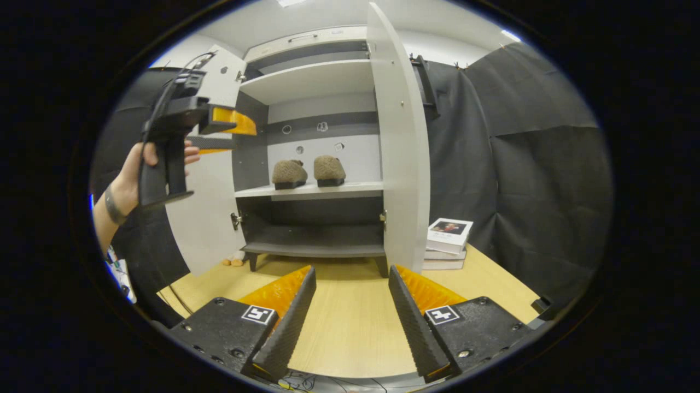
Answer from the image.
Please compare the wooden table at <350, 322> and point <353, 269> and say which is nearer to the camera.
the wooden table at <350, 322>

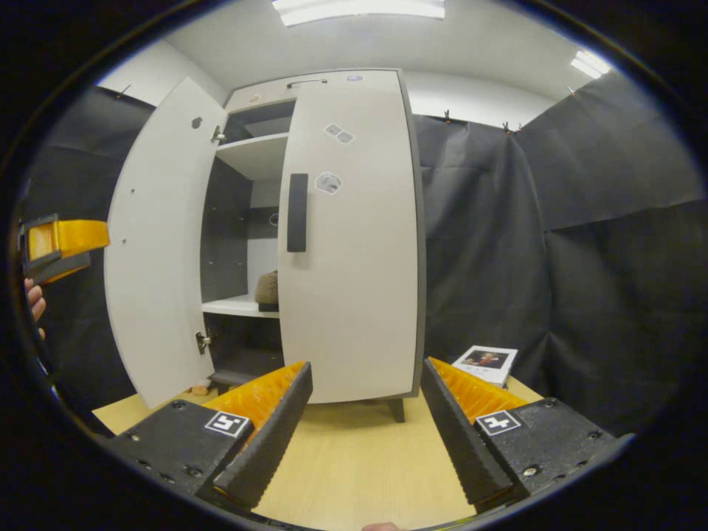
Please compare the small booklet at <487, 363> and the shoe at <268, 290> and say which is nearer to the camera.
the shoe

